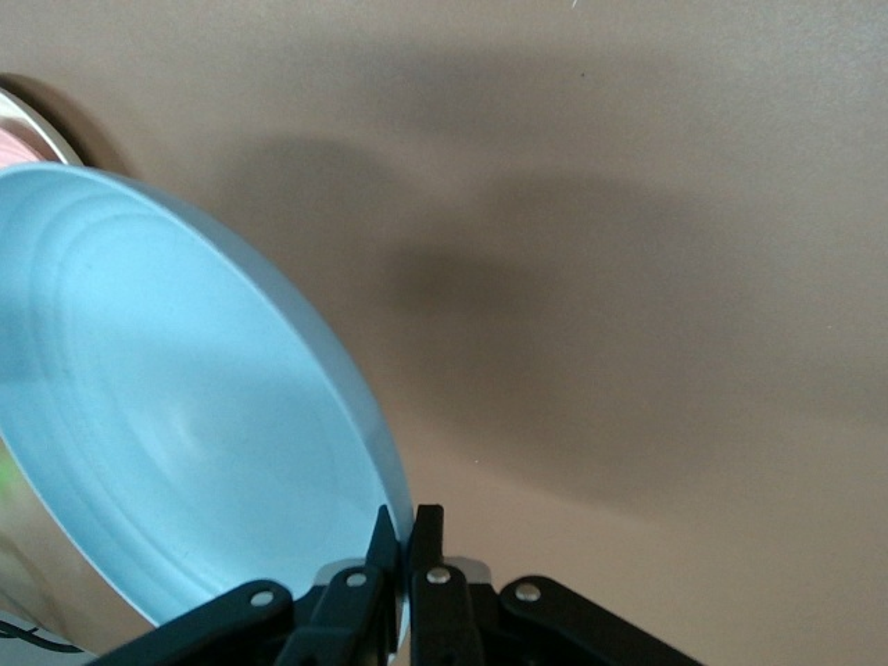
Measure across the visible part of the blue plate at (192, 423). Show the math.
True size ≈ 16.4 cm
Edge pixels: (36, 164), (291, 590)
Apparent size = √((291 - 36)² + (590 - 164)²) = 496 px
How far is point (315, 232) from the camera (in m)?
0.33
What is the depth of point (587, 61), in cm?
24.7
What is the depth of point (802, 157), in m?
0.23
